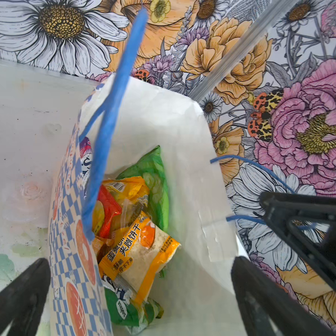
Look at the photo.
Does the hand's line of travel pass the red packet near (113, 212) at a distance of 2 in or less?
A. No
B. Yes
A. No
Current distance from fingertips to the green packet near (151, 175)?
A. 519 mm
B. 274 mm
B. 274 mm
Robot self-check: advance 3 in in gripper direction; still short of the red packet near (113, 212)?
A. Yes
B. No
A. Yes
